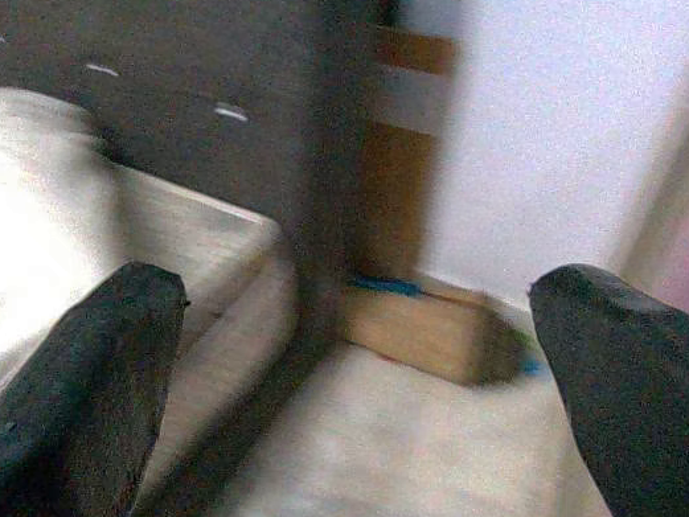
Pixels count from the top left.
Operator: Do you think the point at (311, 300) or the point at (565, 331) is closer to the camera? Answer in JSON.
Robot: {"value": "point at (565, 331)"}
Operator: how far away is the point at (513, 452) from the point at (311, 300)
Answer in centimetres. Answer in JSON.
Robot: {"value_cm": 44.3}
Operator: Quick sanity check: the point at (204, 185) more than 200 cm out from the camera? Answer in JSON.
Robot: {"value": false}
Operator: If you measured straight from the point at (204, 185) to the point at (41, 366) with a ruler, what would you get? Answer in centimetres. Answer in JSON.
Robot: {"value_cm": 81.5}
